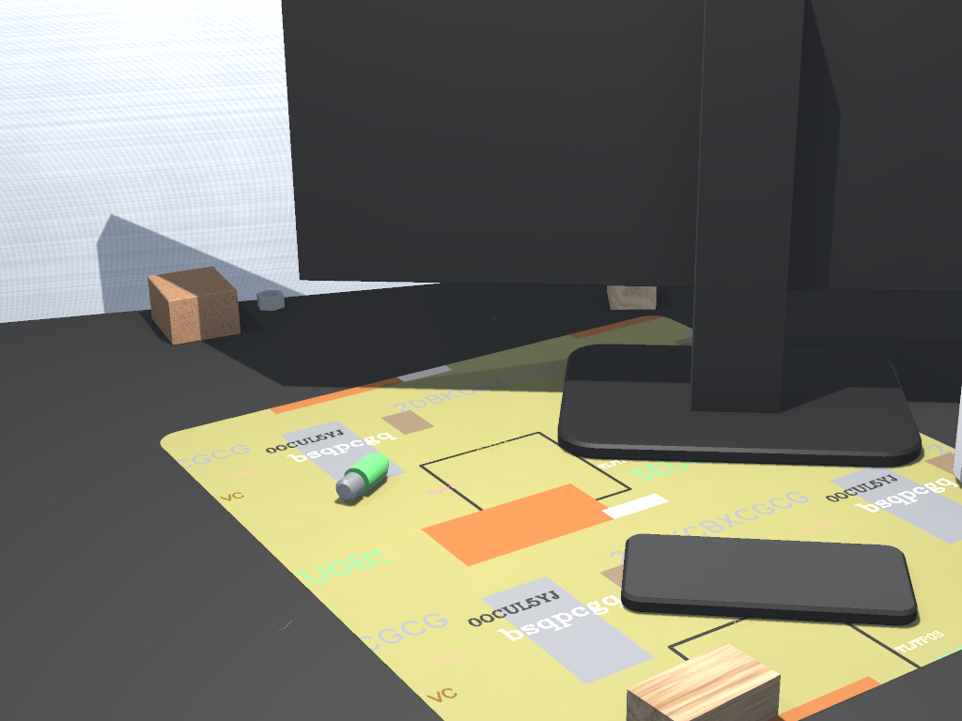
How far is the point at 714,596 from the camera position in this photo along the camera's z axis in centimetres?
75.8

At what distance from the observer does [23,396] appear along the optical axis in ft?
3.386

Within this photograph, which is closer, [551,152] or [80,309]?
[551,152]

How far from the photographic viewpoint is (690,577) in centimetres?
77.6

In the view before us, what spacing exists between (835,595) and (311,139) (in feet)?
1.396

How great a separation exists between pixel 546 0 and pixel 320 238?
20.8 cm

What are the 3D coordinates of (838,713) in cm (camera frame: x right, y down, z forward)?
(15.9, 15.7, 68.1)

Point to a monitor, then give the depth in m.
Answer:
(648, 191), 0.941 m

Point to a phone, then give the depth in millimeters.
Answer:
(768,579), 772 millimeters

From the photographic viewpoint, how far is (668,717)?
64.4 cm

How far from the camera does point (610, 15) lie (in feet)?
2.965

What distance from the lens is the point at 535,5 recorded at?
0.906 metres

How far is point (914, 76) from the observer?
89.8cm

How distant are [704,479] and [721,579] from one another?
0.430 ft

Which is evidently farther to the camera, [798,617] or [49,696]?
[798,617]

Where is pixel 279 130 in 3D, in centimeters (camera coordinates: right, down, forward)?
(-16.2, -18.5, 122.9)

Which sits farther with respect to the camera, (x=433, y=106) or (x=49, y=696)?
(x=433, y=106)

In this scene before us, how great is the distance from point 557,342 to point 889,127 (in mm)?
299

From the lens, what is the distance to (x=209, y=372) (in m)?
1.067
